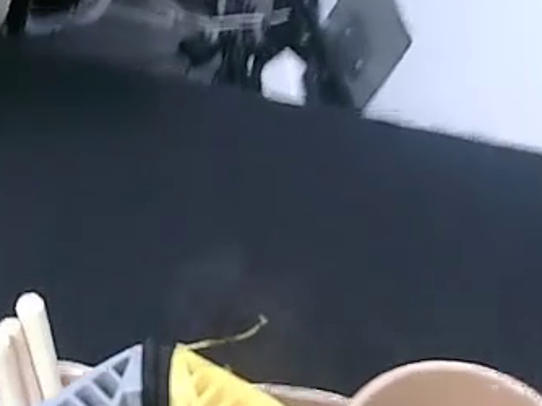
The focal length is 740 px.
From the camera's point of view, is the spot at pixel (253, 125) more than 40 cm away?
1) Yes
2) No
1) Yes
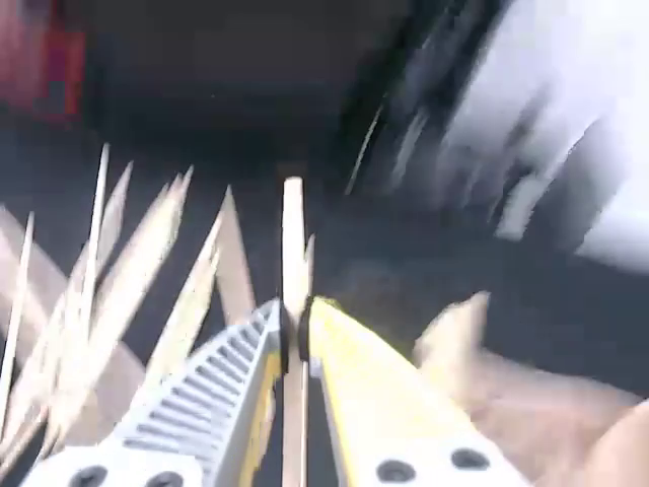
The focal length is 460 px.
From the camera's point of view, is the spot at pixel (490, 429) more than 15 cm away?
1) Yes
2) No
1) Yes
